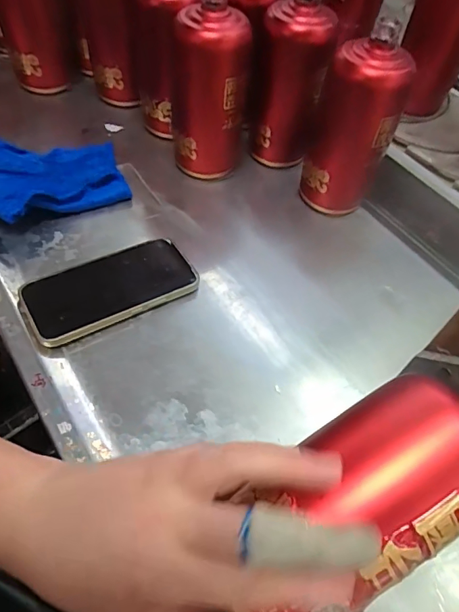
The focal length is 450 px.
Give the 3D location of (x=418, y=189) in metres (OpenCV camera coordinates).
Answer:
(0.218, -0.133, 0.529)

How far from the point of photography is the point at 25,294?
40.5 centimetres

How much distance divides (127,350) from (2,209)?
0.192 m

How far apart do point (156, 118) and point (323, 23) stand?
0.217 meters

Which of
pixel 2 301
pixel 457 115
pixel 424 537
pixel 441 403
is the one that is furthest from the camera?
pixel 457 115

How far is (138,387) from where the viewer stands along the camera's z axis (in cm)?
37.1

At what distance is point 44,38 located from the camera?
599 mm

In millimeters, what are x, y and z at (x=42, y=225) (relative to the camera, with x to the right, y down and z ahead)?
(-196, -84, 471)

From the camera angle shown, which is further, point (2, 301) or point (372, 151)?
point (372, 151)

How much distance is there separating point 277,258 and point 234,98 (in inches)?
6.77

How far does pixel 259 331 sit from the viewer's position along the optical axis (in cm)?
43.6

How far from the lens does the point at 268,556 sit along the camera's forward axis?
0.189 meters

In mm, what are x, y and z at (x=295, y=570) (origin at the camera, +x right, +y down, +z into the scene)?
(28, 114, 190)

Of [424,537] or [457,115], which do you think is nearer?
[424,537]

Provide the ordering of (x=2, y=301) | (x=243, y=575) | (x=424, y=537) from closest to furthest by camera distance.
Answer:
(x=243, y=575) < (x=424, y=537) < (x=2, y=301)

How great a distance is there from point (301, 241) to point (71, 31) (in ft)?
1.294

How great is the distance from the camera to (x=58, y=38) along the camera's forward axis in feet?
1.949

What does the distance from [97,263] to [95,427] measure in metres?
0.166

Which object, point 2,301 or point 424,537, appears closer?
point 424,537

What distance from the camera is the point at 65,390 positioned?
0.359 metres

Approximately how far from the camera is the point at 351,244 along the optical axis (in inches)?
20.24

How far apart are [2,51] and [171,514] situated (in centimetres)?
68.0

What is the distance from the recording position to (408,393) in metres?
0.256
